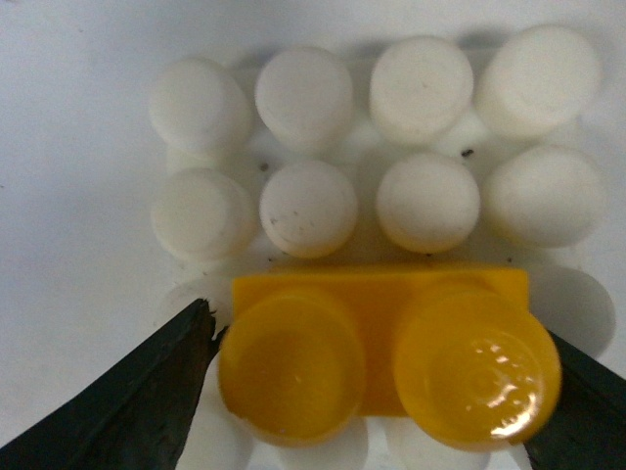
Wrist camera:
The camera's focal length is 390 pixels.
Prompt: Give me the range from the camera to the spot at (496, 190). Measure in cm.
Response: about 10.2 cm

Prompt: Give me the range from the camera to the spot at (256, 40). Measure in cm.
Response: about 12.8 cm

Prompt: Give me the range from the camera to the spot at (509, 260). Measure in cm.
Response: about 10.4 cm

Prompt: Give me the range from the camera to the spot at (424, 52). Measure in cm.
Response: about 9.8 cm

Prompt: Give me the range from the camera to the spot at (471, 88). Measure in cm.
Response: about 9.9 cm

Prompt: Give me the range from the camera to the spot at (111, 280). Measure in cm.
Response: about 13.1 cm

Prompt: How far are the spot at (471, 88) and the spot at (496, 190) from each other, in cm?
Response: about 2.7 cm

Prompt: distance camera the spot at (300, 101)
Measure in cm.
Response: about 10.2 cm

